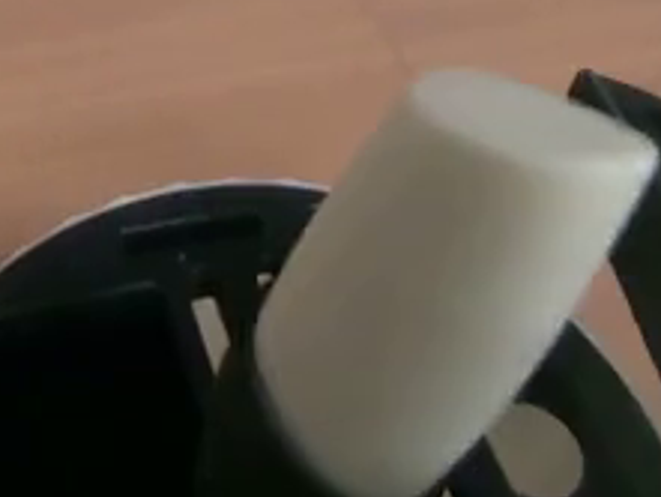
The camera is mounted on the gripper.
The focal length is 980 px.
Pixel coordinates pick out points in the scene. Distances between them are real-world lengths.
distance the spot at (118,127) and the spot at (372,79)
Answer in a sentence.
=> The direct distance between the spot at (118,127) and the spot at (372,79) works out to 14.2cm.
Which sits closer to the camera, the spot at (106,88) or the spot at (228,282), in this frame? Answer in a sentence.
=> Between the spot at (106,88) and the spot at (228,282), the one that comes first in depth is the spot at (228,282).
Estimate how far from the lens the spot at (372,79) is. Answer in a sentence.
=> From the viewpoint of this photo, the spot at (372,79) is 53.1cm away.
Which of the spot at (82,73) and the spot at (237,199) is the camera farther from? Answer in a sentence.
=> Of the spot at (82,73) and the spot at (237,199), the one farther from the camera is the spot at (82,73).
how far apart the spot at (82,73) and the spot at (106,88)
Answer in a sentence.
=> Measured point to point, the spot at (82,73) and the spot at (106,88) are 1.8cm apart.
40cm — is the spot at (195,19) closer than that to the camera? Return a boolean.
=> false
